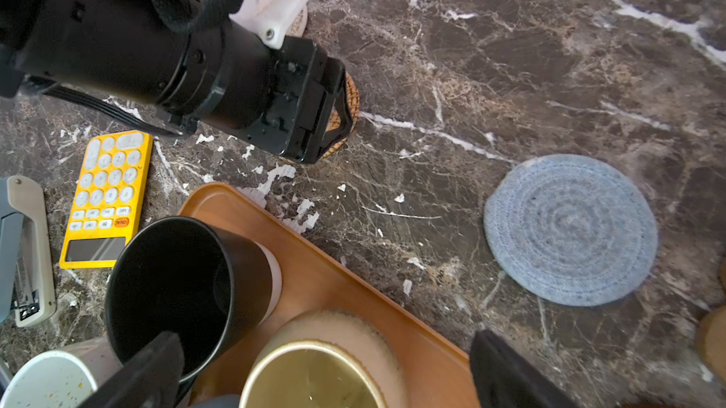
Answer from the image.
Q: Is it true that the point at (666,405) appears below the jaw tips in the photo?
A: Yes
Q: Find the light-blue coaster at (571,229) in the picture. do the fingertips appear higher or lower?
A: Lower
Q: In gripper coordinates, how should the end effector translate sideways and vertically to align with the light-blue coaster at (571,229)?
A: Right by 19 centimetres / down by 4 centimetres
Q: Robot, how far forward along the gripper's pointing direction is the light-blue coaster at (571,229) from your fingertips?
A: 12 centimetres
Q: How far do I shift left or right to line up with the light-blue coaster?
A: Right by 19 centimetres
